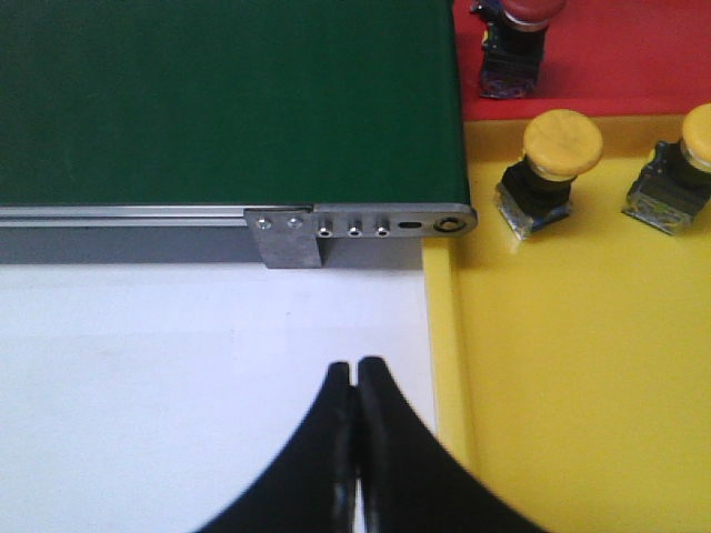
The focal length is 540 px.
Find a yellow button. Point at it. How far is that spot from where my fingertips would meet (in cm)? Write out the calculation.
Where the fingertips would meet: pixel (362, 402), depth ≈ 11.7 cm
Yellow button: pixel (561, 139), depth ≈ 27.2 cm
Forward = object depth − fingertip depth = 27.2 − 11.7 = 15.5 cm
Right of the fingertips ≈ 10.0 cm
Down from the fingertips ≈ -8.9 cm
Total distance = √(forward² + right² + down²) = √(15.5² + 10.0² + (-8.9)²) = 20.5 cm
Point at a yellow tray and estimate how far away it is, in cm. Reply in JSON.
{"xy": [571, 332], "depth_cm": 30.9}
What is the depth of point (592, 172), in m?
0.35
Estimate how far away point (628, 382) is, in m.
0.29
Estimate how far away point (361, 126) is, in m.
0.29
